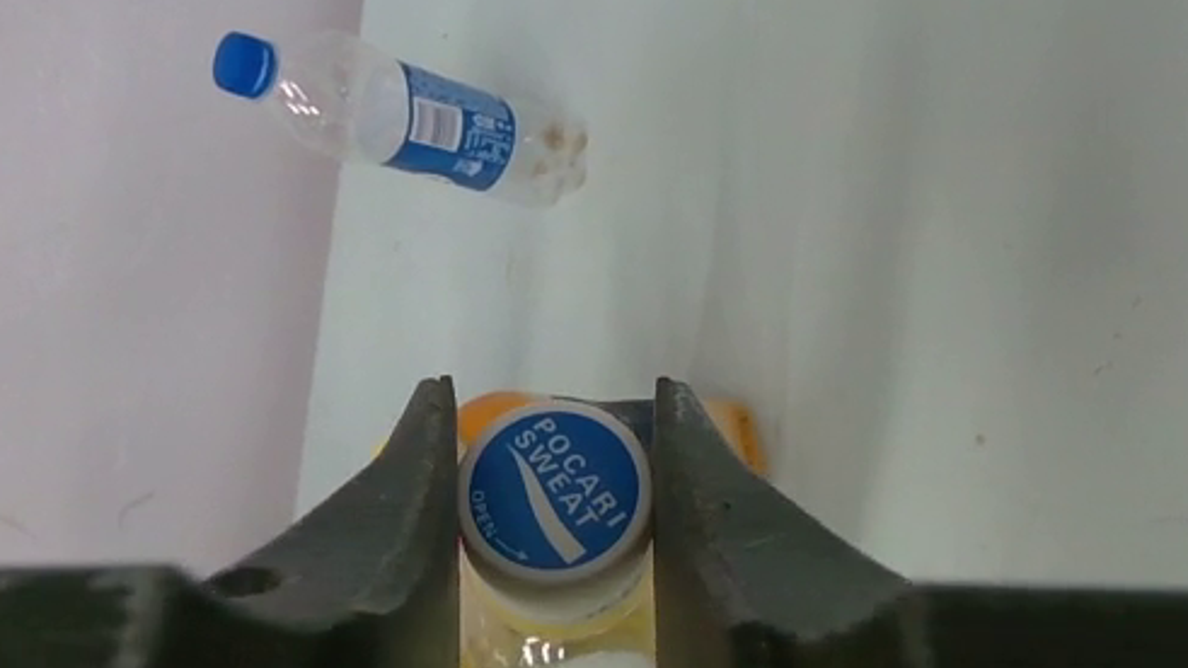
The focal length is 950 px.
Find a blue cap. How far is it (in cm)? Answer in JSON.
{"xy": [243, 59], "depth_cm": 46.2}
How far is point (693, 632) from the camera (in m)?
0.079
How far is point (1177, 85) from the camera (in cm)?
37.8
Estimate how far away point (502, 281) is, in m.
0.664
